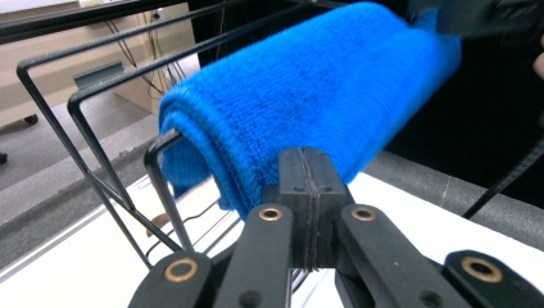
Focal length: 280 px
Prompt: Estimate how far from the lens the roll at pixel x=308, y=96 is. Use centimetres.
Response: 12.0 centimetres

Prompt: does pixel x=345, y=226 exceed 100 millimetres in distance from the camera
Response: No

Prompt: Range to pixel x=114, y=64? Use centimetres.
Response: 123.5 centimetres

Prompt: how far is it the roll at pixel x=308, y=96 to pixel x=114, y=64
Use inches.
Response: 54.2 inches

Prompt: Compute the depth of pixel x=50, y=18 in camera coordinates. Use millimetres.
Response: 735 millimetres

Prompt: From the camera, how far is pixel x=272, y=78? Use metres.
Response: 0.113 metres

